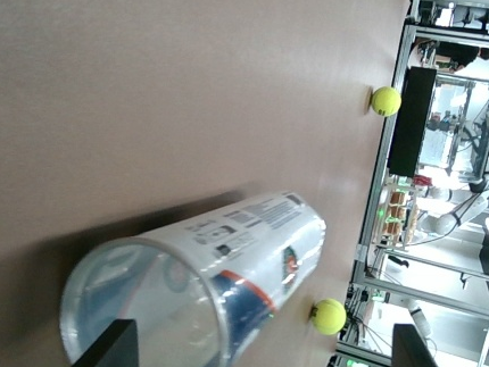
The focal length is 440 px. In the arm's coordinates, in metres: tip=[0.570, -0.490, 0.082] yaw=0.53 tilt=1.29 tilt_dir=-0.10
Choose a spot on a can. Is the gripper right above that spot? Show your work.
Can: at (207, 257)
Spot straight below the gripper: (100, 295)
Offset right in the picture: about 0.027 m
Offset up in the picture: about 0.009 m
Picture right, in the arm's axes = (cos(yaw), sin(yaw)) = (cos(0.53), sin(0.53)) = (0.863, 0.506)
Picture up, in the arm's axes = (-sin(yaw), cos(yaw)) = (-0.506, 0.863)
Move = offset right * picture right + offset up * picture up = 0.027 * (0.863, 0.506) + 0.009 * (-0.506, 0.863) = (0.019, 0.021) m
Target = tip + move = (0.570, -0.490) + (0.019, 0.021) = (0.589, -0.469) m
Length of the move = sqrt(0.019^2 + 0.021^2) = 0.028 m
Lined up (within 0.02 m)? 0.028 >= 0.02, so no
